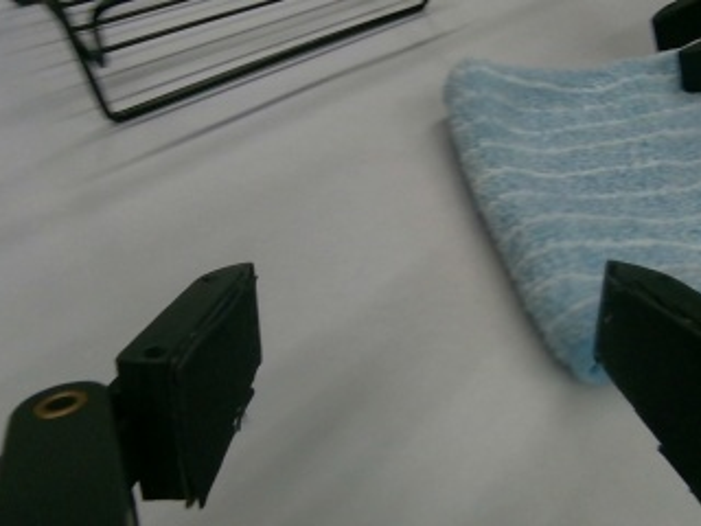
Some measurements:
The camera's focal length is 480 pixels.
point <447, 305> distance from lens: 177 mm
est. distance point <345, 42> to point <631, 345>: 233 mm
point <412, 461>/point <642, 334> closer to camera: point <642, 334>
